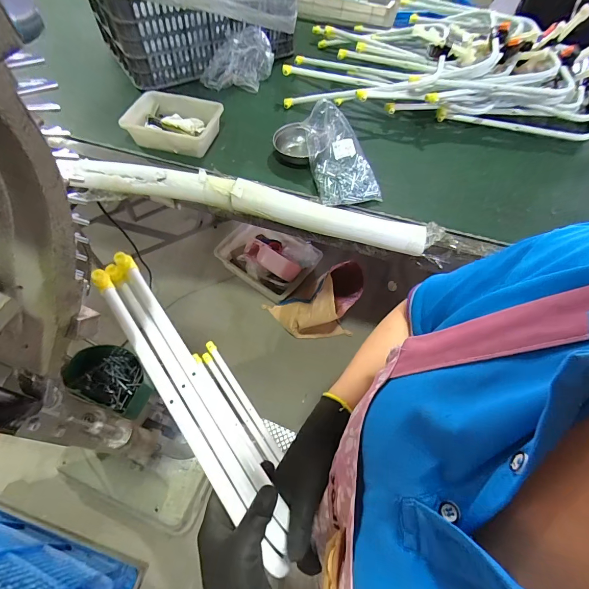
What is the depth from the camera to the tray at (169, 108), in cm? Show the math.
Edges: (121, 115), (218, 134)
Physical size across the view ≈ 27.5 cm
Size in pixels = √((218 − 121)² + (134 − 115)²) = 99 px
Focal length ≈ 320 px
Depth = focal length × physical size ÷ size in pixels = 320 × 27.5 ÷ 99 = 88.9 cm
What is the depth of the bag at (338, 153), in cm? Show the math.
Edges: (318, 100), (353, 204)
Physical size across the view ≈ 28.6 cm
Size in pixels = √((353 − 318)² + (204 − 100)²) = 110 px
Depth = focal length × physical size ÷ size in pixels = 320 × 28.6 ÷ 110 = 83.2 cm
